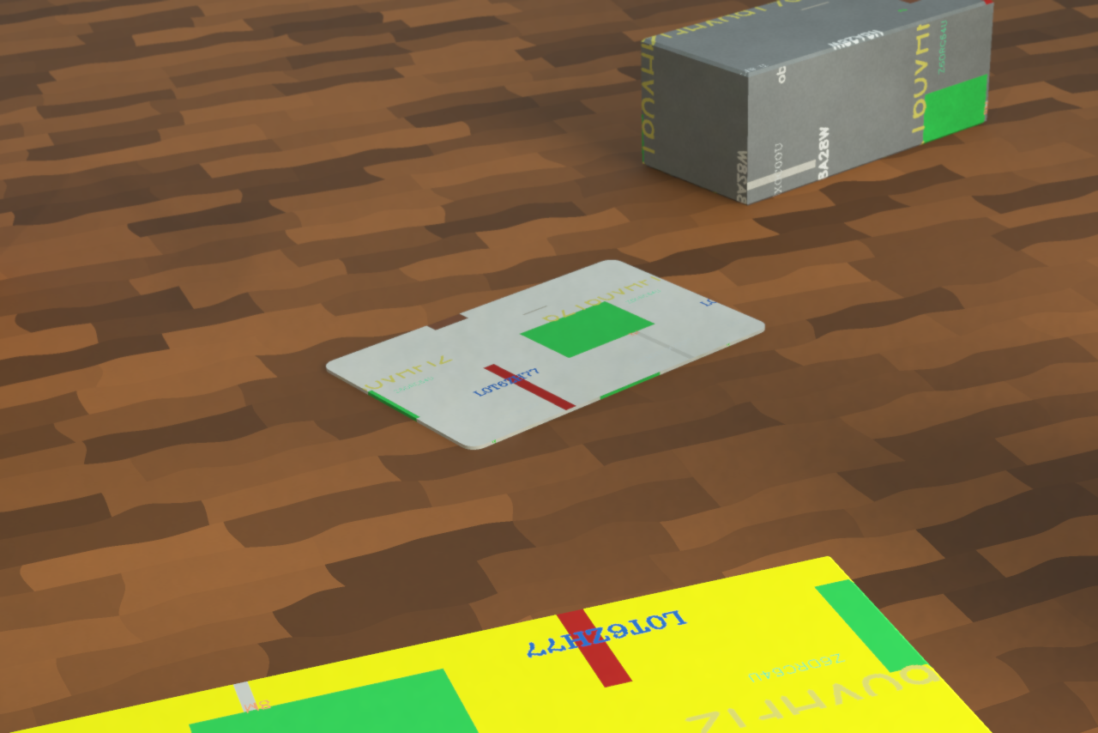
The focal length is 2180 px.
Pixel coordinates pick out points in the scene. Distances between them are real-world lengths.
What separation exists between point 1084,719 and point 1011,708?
0.038 ft

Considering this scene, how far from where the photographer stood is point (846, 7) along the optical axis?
591 millimetres

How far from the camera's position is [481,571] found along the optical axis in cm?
40.2

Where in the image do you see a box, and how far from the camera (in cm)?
[810, 89], 55.9 cm

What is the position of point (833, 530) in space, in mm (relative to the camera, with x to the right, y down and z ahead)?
(54, 31, 412)

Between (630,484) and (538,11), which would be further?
(538,11)

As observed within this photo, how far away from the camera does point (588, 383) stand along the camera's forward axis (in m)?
0.469

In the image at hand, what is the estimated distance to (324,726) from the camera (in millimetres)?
257

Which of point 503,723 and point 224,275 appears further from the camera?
point 224,275

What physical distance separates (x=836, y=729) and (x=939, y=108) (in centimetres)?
36.6

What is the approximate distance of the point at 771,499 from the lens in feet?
1.387

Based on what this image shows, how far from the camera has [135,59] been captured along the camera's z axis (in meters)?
0.685

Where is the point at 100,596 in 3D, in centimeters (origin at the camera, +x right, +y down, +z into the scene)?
(-8.2, 4.2, 39.8)

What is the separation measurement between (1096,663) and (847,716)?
0.127 m

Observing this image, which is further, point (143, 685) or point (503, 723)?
point (143, 685)

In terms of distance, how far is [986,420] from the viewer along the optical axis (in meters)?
0.450

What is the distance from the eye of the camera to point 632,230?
0.547 meters

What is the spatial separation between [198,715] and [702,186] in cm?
33.3
